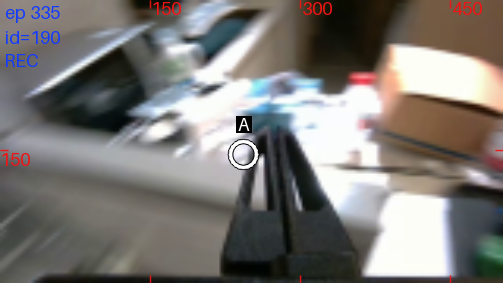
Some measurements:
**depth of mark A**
718 millimetres.

